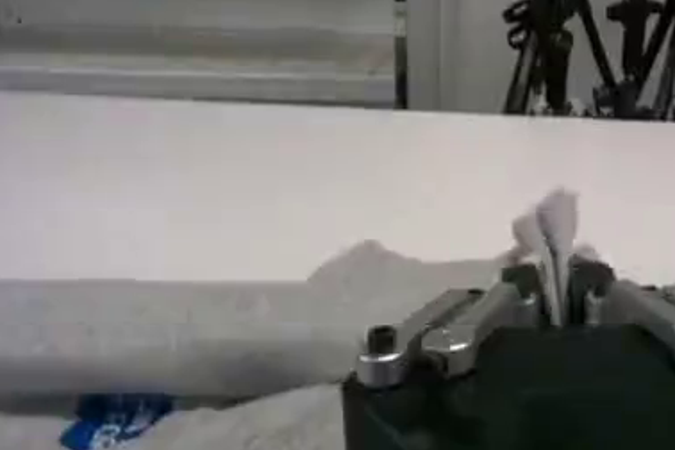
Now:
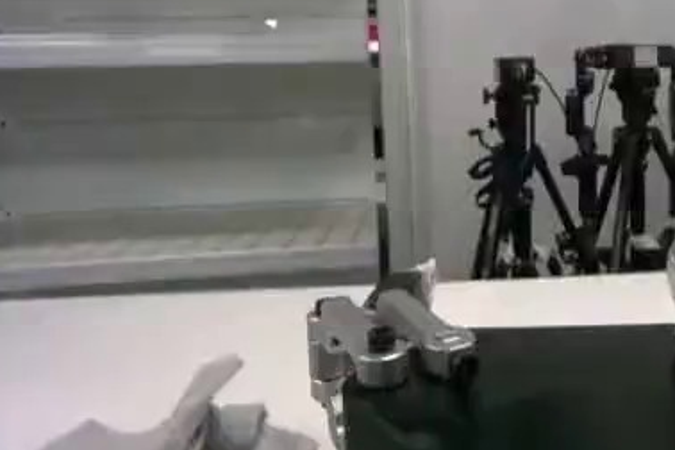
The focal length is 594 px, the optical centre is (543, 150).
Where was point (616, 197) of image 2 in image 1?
[665, 52]
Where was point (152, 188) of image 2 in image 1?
[164, 6]
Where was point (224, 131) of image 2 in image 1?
out of view
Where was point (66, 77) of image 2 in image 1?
out of view
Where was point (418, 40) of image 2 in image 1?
out of view
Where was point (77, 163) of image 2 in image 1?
out of view
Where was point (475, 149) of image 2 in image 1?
out of view
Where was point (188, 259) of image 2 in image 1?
[193, 78]
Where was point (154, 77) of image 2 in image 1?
out of view
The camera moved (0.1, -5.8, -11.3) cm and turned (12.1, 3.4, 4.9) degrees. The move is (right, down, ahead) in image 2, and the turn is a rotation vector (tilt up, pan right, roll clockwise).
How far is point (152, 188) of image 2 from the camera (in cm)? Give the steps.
Match in image 1: (164, 6)
Lens distortion: small
With the camera's turn undone = (164, 6) rotated by (-12.1, -3.4, -4.9) degrees = (116, 166)
Disparity in x = 116 - 152 = -36 px
Pixels from centre = 116 - 543 = -427 px
Depth = (focal length × move right - pixels from centre × move ahead) / disparity = (594 × 0.1 - (-427) × (-11.3)) / (-36) = (59.4 - 4825.1) / (-36) = -4765.7 / (-36) = 132.4 cm
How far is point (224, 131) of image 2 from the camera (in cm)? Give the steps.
Match in image 1: out of view, so can't triangulate
Depth ≈ 135.6 cm
